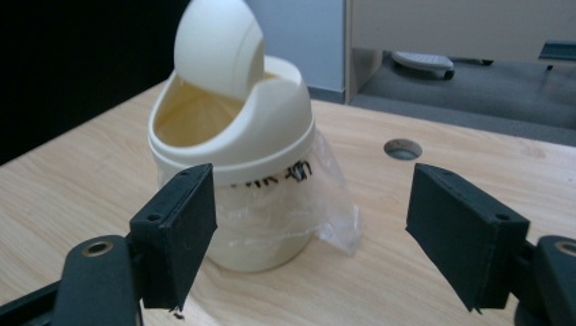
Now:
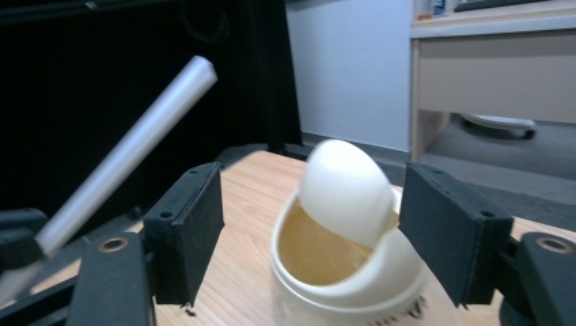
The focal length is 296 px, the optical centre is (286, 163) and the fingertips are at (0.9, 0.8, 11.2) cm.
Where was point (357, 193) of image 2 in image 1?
[222, 34]
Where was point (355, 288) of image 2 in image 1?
[224, 142]
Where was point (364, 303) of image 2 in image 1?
[238, 160]
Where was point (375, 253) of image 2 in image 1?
[246, 103]
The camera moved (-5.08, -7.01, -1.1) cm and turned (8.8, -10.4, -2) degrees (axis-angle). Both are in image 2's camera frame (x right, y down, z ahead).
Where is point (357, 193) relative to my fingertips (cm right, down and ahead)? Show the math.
Same point in image 1: (222, 34)
Lens distortion: small
Without the rotation = (222, 34) rotated by (-8.8, 10.4, 2) degrees = (282, 86)
Disparity in y = 86 − 193 = -107 px
Pixels from centre = 86 − 163 = -77 px
Depth = (focal length × move down − pixels from centre × move ahead) / disparity = (296 × (-7.01) − (-77) × (-1.1)) / (-107) = (-2074.96 − 84.7) / (-107) = -2159.66 / (-107) = 20.2 cm
Right of the camera = (x − centre x) × depth / focal length = (357 − 286) × 20.2 / 296 = 4.8 cm
Down from the camera = (y − centre y) × depth / focal length = (193 − 163) × 20.2 / 296 = 2.0 cm
Offset = (right, down, depth) − fingertips = (4.8, 2.0, 20.2) − (0.9, 0.8, 11.2) = (3.9, 1.2, 9.0) cm
Between the fingers? no
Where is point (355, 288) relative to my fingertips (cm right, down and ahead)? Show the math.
Same point in image 1: (224, 142)
Lens distortion: small
Without the rotation = (224, 142) rotated by (-8.8, 10.4, 2) degrees = (279, 186)
Disparity in y = 186 − 288 = -102 px
Pixels from centre = 186 − 163 = 23 px
Depth = (focal length × move down − pixels from centre × move ahead) / disparity = (296 × (-7.01) − 23 × (-1.1)) / (-102) = (-2074.96 − (-25.3)) / (-102) = -2049.66 / (-102) = 20.1 cm
Right of the camera = (x − centre x) × depth / focal length = (355 − 286) × 20.1 / 296 = 4.7 cm
Down from the camera = (y − centre y) × depth / focal length = (288 − 163) × 20.1 / 296 = 8.5 cm
Offset = (right, down, depth) − fingertips = (4.7, 8.5, 20.1) − (0.9, 0.8, 11.2) = (3.8, 7.7, 8.9) cm
Between the fingers? no
